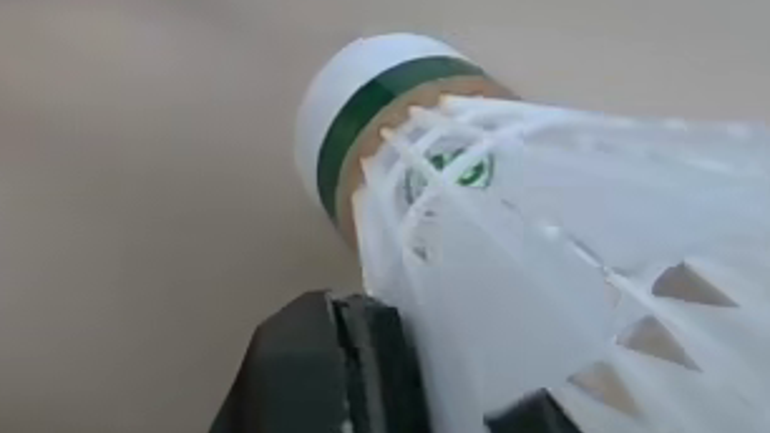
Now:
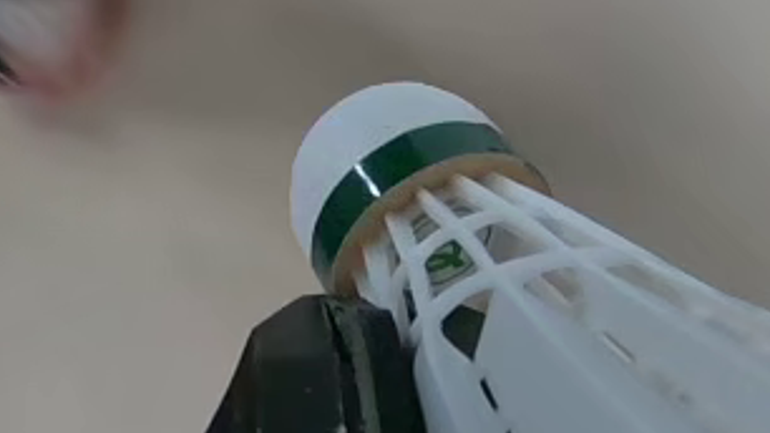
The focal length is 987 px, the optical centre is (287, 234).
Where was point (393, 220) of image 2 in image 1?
moved
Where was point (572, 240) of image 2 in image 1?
moved
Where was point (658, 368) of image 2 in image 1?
moved
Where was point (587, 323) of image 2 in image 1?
moved
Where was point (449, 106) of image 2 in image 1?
moved
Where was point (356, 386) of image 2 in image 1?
on the gripper
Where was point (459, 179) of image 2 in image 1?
moved
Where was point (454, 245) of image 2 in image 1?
moved
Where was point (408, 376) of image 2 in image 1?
on the gripper
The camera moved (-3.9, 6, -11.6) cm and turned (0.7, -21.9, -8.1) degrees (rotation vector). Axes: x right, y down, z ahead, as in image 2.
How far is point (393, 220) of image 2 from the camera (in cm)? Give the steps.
In image 1: it moved, so can't triangulate
Depth: about 9.3 cm
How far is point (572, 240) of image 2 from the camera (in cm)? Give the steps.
In image 1: it moved, so can't triangulate
Depth: about 8.8 cm
